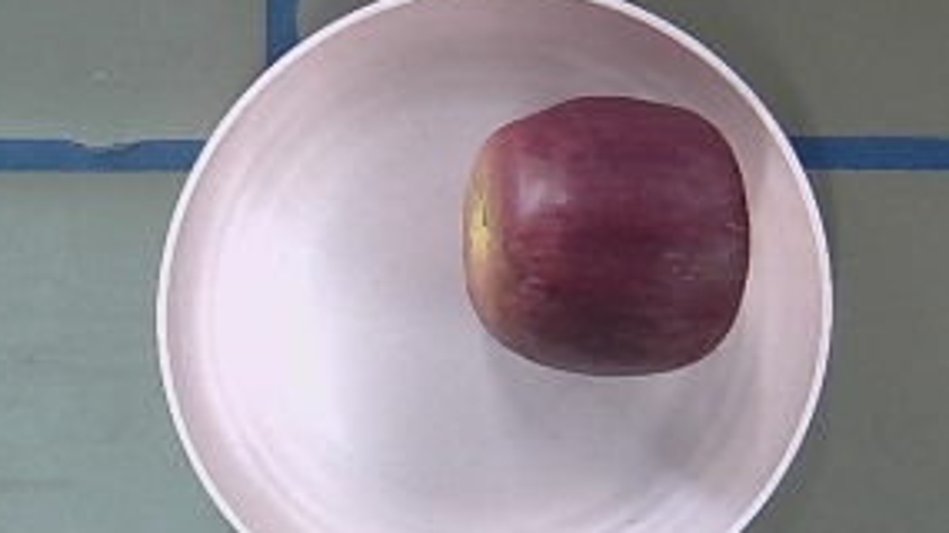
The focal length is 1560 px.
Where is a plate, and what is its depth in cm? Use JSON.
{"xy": [441, 484], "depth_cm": 48.5}
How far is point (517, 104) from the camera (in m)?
0.46
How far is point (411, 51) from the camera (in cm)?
45.0
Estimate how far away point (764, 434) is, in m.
0.46
